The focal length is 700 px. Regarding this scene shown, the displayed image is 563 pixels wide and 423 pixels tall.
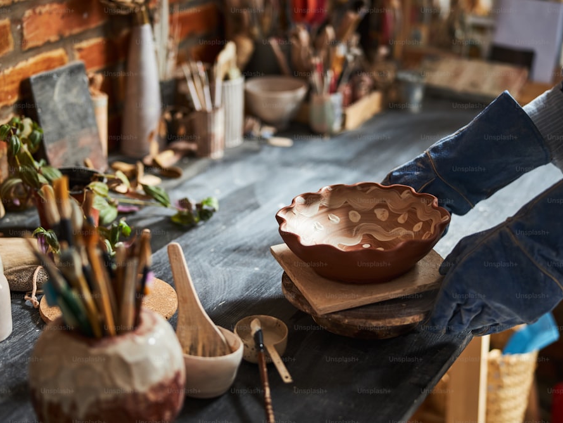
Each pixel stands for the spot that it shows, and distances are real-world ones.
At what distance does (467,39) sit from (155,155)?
129cm

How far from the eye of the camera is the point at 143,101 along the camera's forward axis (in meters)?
1.82

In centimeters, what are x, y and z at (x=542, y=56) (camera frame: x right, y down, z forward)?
(86, -51, 231)

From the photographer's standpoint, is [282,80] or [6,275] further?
[282,80]

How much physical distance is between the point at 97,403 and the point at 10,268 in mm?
524

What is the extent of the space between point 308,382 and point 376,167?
0.93m

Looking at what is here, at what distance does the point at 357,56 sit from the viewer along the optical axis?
7.19 feet

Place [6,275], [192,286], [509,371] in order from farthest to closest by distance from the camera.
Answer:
[509,371], [6,275], [192,286]

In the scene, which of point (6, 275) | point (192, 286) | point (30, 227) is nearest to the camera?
point (192, 286)

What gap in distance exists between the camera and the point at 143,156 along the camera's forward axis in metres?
1.87

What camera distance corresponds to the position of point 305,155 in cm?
195

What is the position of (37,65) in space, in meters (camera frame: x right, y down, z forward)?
(-0.55, -0.33, 1.60)

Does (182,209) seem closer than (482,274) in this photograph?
No

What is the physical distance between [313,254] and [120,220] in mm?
604

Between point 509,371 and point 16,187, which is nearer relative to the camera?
point 16,187

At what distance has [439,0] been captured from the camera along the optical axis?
8.31 feet

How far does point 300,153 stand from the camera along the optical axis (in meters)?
1.96

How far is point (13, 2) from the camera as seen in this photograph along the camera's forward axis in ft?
4.89

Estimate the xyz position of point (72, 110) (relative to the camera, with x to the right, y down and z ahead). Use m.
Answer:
(-0.49, -0.24, 1.65)

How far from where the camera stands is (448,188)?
1.27 m

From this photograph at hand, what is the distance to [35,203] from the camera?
1542 mm

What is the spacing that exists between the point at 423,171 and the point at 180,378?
0.63 m

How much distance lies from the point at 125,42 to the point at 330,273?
1046mm
